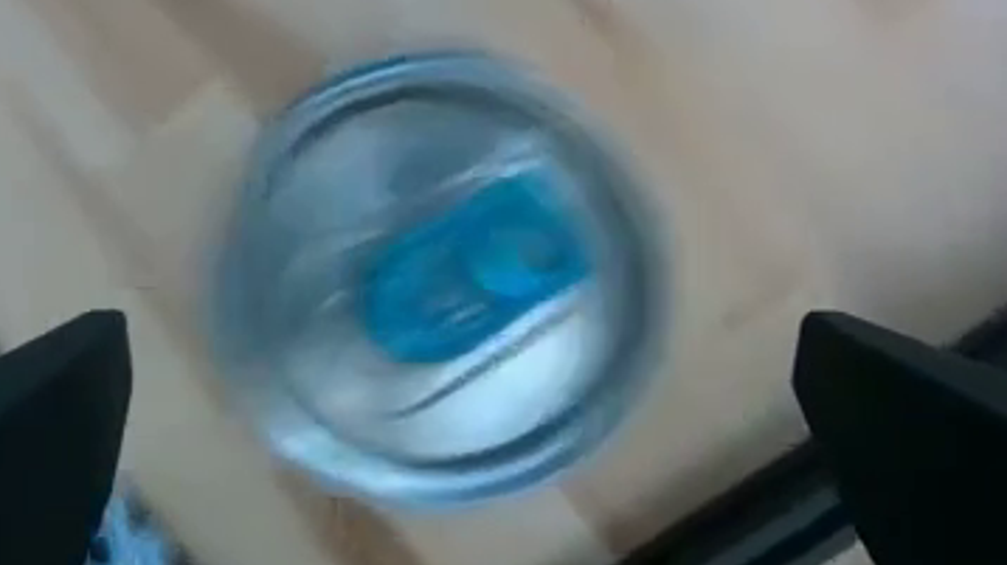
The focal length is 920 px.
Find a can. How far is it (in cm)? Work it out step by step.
Pixel: (440, 310)
Edge pixels: (292, 108), (570, 465)
Apparent size = sqrt((570 - 292)**2 + (465 - 108)**2) = 452 px
Actual size ~ 12.5 cm
Distance from the camera = focal length * actual size / apparent size = 920 * 12.5 / 452 = 25.4 cm
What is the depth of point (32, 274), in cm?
25.1
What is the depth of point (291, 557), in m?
0.27
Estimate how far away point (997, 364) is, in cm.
22.6
